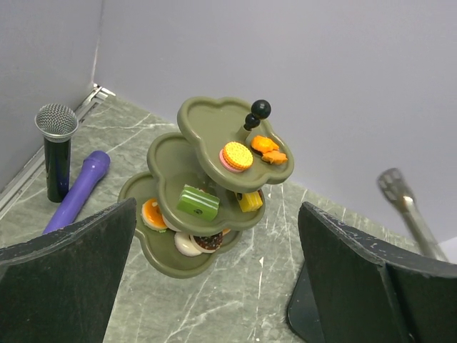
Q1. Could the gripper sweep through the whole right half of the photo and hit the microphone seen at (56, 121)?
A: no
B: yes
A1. A

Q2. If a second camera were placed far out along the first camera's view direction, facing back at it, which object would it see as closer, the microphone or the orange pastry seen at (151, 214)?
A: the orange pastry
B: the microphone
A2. A

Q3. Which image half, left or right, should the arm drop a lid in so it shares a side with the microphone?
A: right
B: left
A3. B

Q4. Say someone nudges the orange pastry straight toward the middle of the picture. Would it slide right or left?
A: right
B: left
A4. A

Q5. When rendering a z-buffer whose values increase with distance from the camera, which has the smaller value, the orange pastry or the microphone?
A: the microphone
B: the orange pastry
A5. A

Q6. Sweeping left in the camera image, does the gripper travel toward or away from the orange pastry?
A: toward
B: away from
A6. A

